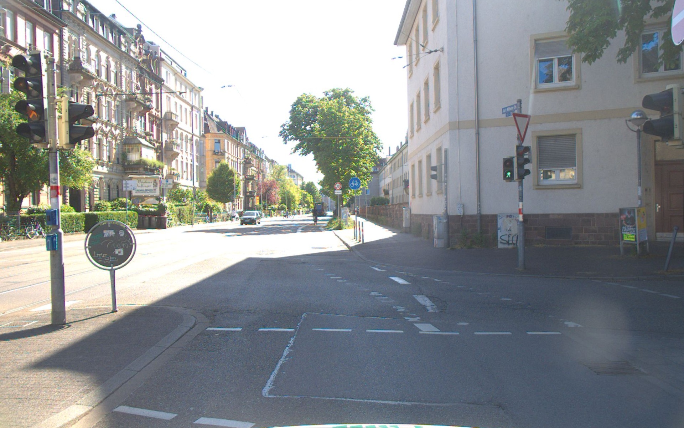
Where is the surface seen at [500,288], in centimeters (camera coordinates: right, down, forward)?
(295, 143, 1107)

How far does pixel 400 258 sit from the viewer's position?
18502 mm

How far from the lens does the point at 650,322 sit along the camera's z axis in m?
7.80

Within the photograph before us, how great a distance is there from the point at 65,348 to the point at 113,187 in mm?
53683

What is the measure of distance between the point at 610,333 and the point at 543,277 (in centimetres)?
598

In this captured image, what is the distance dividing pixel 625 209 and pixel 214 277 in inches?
431

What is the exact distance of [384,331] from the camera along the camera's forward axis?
24.6ft

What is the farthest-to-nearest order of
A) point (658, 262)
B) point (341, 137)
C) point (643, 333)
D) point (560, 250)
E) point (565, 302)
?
point (341, 137)
point (560, 250)
point (658, 262)
point (565, 302)
point (643, 333)

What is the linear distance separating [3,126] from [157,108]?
137 feet

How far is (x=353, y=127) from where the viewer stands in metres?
48.6

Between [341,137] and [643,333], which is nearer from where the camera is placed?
[643,333]

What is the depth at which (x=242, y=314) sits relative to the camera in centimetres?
850

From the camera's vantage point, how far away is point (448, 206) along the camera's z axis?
2016 centimetres

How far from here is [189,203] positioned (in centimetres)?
6295

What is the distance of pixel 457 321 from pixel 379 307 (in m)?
1.30

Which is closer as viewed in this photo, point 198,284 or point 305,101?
point 198,284

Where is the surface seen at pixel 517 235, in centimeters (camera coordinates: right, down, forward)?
(550, 77, 1868)

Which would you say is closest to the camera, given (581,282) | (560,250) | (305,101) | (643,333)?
(643,333)

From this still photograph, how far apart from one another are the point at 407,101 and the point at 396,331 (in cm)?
2539

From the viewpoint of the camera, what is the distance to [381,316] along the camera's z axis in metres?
8.60

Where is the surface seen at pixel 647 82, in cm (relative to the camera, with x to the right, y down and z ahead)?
(909, -370, 1741)

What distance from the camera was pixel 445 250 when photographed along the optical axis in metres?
19.2

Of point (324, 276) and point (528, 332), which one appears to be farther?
point (324, 276)
